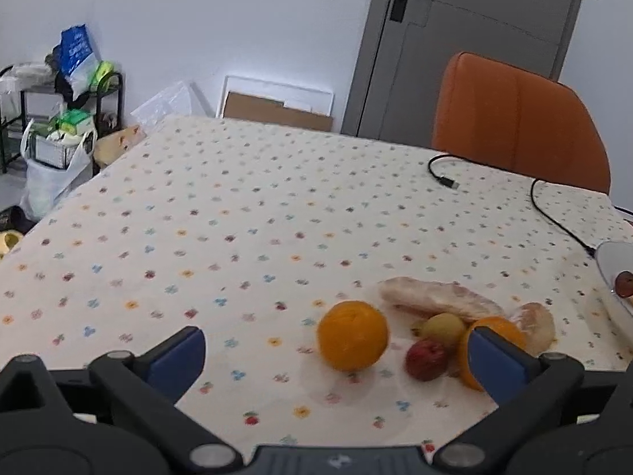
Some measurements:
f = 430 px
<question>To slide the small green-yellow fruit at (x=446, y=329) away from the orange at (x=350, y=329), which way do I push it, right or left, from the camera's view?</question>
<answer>Right</answer>
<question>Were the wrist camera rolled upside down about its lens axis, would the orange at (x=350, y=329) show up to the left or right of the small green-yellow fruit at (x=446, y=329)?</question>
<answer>Right</answer>
